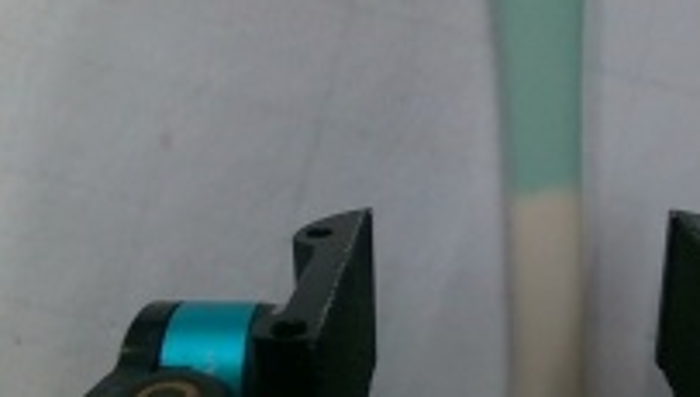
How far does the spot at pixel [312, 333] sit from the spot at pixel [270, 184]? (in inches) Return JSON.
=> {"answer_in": 2.2}
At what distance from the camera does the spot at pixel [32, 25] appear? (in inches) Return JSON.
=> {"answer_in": 5.2}
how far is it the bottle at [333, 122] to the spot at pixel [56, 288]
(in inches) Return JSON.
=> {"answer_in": null}
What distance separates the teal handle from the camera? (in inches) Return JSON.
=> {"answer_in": 4.8}
